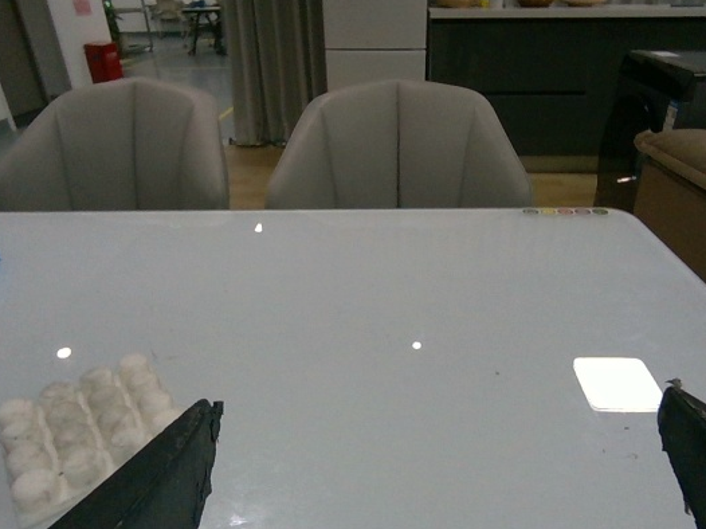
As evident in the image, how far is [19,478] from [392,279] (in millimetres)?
446

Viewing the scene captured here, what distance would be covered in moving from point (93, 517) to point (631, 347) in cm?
58.5

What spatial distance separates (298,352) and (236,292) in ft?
0.517

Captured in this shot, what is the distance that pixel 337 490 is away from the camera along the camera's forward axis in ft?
1.317

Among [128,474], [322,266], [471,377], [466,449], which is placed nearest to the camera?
[128,474]

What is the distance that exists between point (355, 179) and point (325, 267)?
1.095 ft

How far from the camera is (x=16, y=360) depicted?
0.565 metres

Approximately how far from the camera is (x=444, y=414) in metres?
0.472

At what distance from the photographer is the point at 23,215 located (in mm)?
919

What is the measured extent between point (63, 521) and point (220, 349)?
514mm

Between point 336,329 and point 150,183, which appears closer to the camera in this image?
point 336,329

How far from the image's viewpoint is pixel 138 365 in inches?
19.71

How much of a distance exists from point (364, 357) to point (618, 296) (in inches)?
13.06

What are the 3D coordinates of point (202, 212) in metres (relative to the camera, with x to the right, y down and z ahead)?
(-0.253, -0.086, 0.910)

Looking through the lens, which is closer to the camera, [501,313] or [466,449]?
[466,449]

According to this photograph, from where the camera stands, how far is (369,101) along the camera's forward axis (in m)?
0.998

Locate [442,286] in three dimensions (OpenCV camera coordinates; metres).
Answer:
(0.113, 0.028, 0.674)

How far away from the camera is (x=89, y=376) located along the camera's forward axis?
48.4 cm

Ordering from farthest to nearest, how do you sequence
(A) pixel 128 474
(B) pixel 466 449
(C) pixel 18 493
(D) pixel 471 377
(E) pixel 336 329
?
(E) pixel 336 329 → (D) pixel 471 377 → (B) pixel 466 449 → (C) pixel 18 493 → (A) pixel 128 474

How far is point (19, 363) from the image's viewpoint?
1.839 feet

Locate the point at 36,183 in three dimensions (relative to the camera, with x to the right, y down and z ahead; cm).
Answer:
(-62.7, -16.1, 108.3)

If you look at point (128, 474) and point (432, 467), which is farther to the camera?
point (432, 467)

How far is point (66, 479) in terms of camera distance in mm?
385
